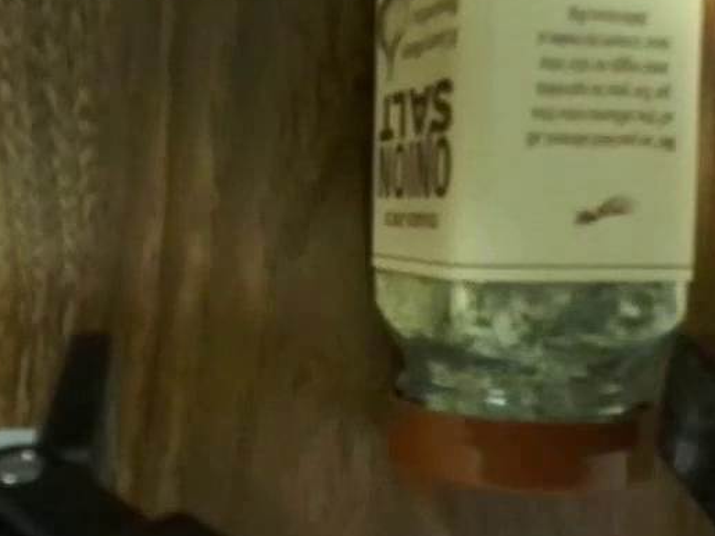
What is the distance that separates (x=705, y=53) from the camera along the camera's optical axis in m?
0.222

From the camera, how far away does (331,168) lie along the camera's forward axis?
195mm

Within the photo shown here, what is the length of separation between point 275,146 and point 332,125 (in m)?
0.012

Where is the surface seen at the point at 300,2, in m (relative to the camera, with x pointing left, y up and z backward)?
(0.011, 0.050, -0.190)

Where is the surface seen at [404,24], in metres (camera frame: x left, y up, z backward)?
(-0.008, 0.042, -0.178)

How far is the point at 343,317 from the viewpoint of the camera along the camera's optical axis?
198 mm

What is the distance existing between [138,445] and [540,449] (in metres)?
0.071

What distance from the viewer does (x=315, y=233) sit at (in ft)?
0.638

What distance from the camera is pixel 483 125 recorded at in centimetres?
15.9

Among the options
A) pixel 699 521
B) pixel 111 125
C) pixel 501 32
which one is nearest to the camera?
pixel 501 32

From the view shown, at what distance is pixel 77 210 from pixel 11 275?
0.017 m

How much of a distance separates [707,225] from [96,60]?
0.130 metres

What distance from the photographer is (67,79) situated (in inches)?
6.92

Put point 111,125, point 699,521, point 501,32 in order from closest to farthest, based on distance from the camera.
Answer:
1. point 501,32
2. point 111,125
3. point 699,521

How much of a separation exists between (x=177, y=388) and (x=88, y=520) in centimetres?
8.6

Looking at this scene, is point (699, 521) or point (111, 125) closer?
point (111, 125)

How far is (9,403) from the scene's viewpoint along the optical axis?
0.176 metres

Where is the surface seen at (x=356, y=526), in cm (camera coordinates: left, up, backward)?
(0.1, -5.0, -20.1)

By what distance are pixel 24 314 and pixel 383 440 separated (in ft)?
0.242

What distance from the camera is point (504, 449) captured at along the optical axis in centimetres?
16.7

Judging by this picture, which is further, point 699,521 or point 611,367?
point 699,521

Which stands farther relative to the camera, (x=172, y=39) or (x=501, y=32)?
(x=172, y=39)

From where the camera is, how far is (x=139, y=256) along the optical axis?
0.599 ft
